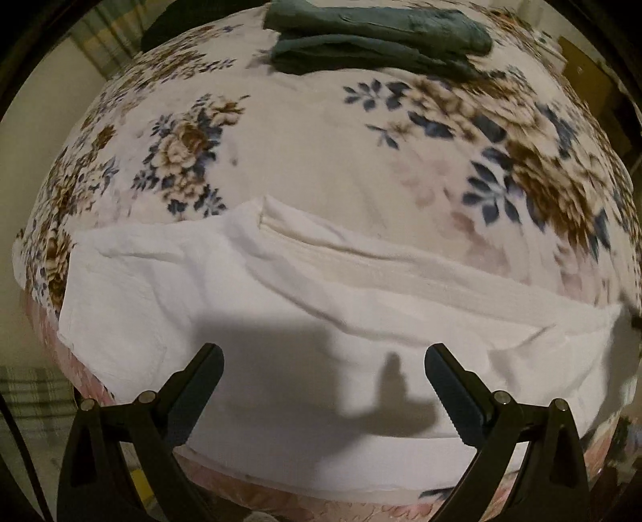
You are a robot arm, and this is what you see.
Give the 3D distance separating the surface at (520, 290) and the floral blanket located at (313, 160). No need to be exact. about 23 cm
